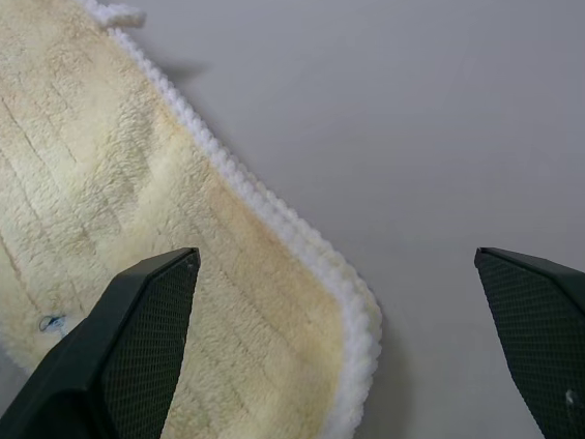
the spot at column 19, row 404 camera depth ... 2.2 inches
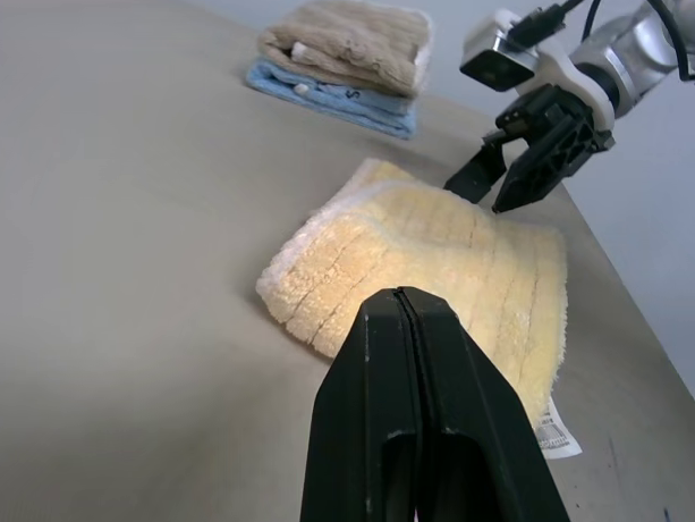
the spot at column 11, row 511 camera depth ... 4.1 inches
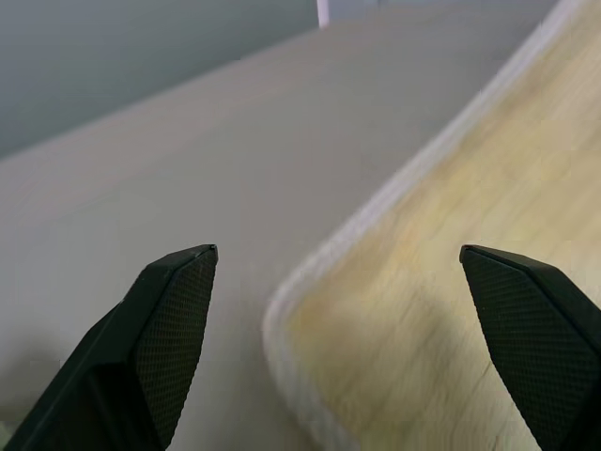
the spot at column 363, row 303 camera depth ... 6.5 inches
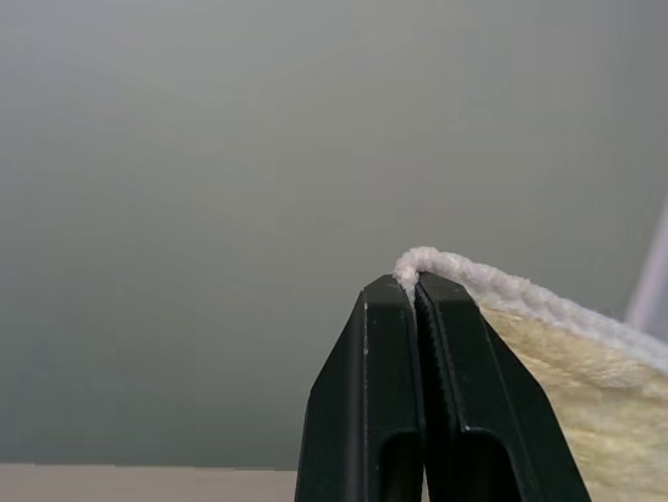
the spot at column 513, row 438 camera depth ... 2.4 inches
